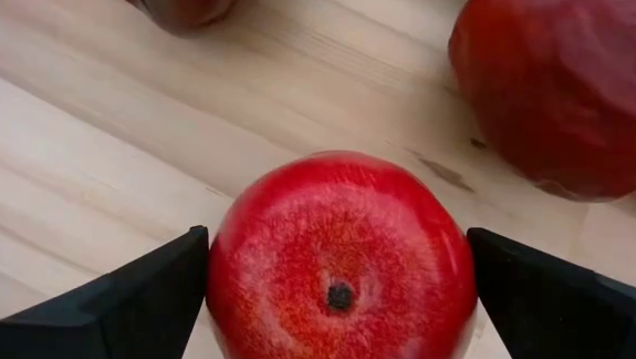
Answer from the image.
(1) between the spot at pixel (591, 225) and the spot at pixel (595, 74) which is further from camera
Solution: spot at pixel (591, 225)
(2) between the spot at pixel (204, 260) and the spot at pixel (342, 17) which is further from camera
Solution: spot at pixel (342, 17)
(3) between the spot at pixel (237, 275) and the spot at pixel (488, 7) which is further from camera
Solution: spot at pixel (488, 7)
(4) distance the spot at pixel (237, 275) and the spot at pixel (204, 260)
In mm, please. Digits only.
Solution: 19
